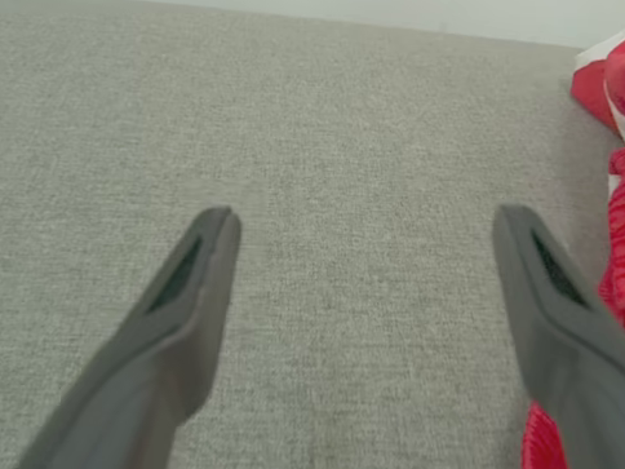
> the point at column 367, row 87 vs the point at column 597, row 255, which is further away
The point at column 367, row 87
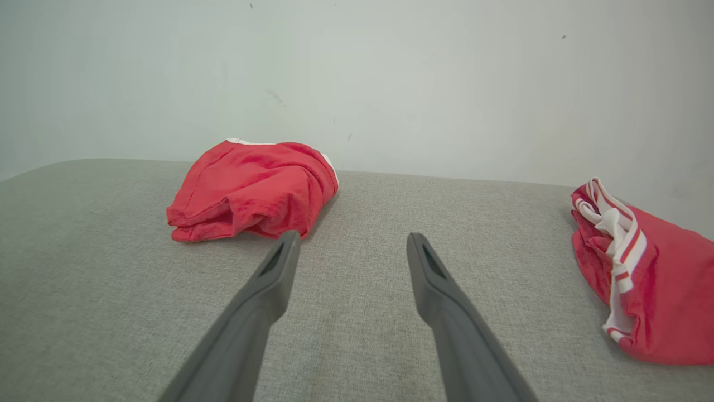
> the point at column 578, row 107 vs the point at column 362, row 204, which is further away
The point at column 578, row 107
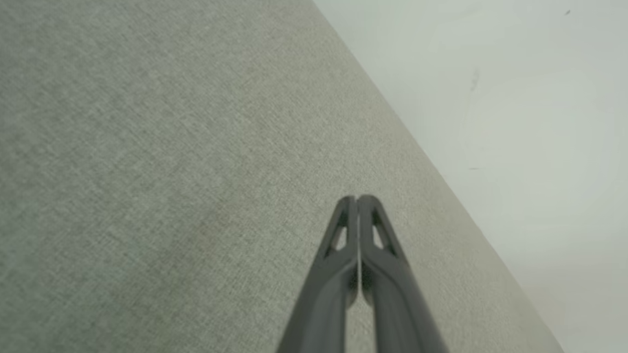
> the point at column 162, row 316 vs the point at column 258, row 246, which is further away
The point at column 258, row 246
